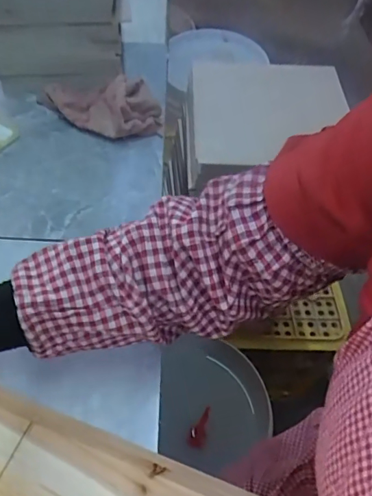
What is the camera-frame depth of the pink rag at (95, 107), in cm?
59.7
